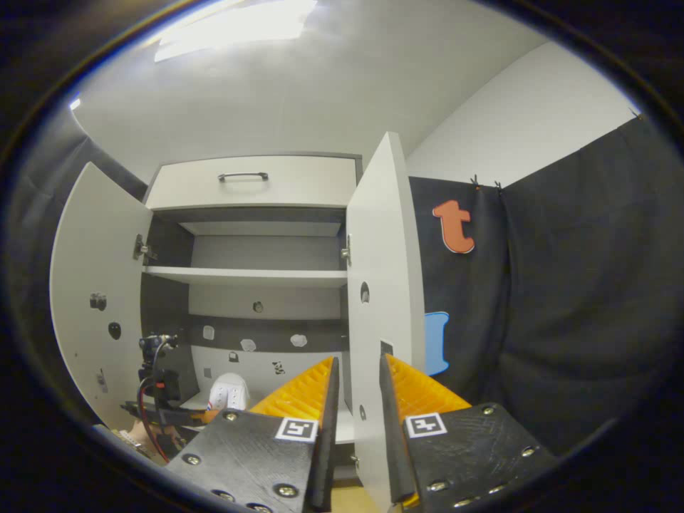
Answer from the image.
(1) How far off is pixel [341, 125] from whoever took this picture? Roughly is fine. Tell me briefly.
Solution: Pixel [341, 125] has a depth from the camera of 191 centimetres.
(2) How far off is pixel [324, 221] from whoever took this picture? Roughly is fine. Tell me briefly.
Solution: Pixel [324, 221] has a depth from the camera of 53 centimetres.
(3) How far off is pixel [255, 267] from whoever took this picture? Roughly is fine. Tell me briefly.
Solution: Pixel [255, 267] has a depth from the camera of 67 centimetres.
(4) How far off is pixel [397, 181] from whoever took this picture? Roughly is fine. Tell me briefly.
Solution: Pixel [397, 181] has a depth from the camera of 21 centimetres.
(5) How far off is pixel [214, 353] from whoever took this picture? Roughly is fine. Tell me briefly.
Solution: Pixel [214, 353] has a depth from the camera of 59 centimetres.
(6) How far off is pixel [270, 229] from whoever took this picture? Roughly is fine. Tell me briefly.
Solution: Pixel [270, 229] has a depth from the camera of 61 centimetres.
